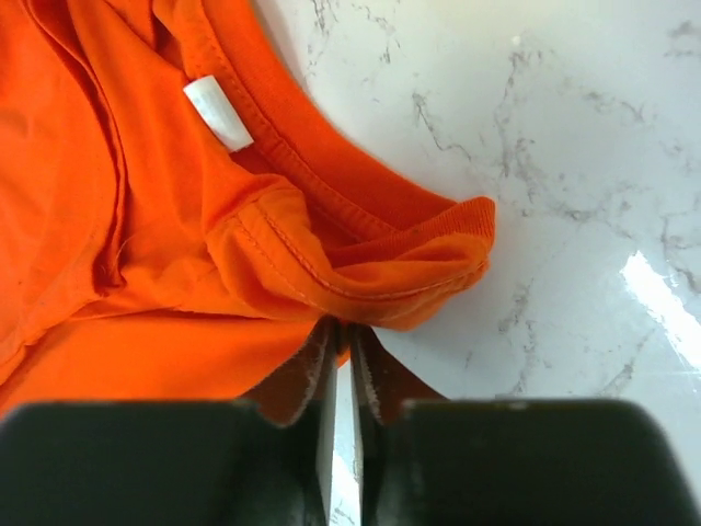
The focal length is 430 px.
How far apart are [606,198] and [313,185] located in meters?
0.092

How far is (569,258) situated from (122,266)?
0.182 meters

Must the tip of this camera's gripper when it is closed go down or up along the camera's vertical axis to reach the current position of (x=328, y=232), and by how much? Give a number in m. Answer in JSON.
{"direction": "up", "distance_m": 0.032}

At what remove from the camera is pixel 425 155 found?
0.461 ft

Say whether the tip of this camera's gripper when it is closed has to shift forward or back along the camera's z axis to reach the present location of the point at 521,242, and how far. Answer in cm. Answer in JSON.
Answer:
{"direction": "back", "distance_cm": 1.9}

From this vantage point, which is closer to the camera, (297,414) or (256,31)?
(297,414)

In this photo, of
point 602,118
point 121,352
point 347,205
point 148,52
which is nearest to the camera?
point 602,118

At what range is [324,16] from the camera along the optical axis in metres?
0.152

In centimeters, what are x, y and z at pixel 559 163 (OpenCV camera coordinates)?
(6.1, -2.9, 12.4)

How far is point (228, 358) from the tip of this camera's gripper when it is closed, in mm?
56

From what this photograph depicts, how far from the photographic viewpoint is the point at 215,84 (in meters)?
0.158

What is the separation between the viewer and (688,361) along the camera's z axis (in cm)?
11.4

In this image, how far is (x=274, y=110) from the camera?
6.26 inches

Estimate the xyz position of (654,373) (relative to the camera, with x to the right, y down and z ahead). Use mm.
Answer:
(85, 30, 118)

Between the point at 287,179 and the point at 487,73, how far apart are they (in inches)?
2.97

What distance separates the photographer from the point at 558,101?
12.2 cm

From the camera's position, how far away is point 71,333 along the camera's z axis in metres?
0.216

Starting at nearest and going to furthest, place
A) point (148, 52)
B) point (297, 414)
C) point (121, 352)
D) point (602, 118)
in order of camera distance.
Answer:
point (297, 414), point (602, 118), point (148, 52), point (121, 352)

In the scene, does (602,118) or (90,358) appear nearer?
(602,118)

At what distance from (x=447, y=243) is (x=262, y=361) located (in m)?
0.087

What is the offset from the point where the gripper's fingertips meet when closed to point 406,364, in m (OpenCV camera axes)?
(0.022, 0.014, 0.002)

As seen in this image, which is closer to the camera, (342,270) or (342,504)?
(342,270)

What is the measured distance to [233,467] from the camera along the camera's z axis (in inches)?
1.56

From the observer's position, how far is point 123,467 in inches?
1.21

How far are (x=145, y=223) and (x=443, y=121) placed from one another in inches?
5.38

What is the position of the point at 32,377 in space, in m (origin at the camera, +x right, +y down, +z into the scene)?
(-0.176, 0.063, 0.235)
